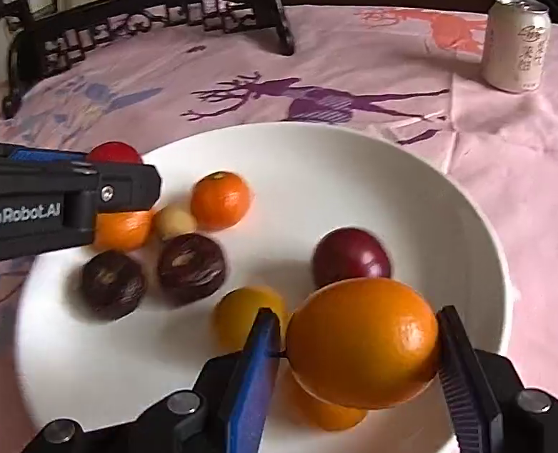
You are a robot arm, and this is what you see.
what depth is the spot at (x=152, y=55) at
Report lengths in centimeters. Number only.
52.8

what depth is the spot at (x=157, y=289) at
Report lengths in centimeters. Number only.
24.5

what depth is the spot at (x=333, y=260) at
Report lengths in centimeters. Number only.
20.4

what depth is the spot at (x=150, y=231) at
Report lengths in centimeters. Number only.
26.0

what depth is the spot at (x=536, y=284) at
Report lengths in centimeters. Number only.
21.3

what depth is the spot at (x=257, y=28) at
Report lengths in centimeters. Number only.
54.3

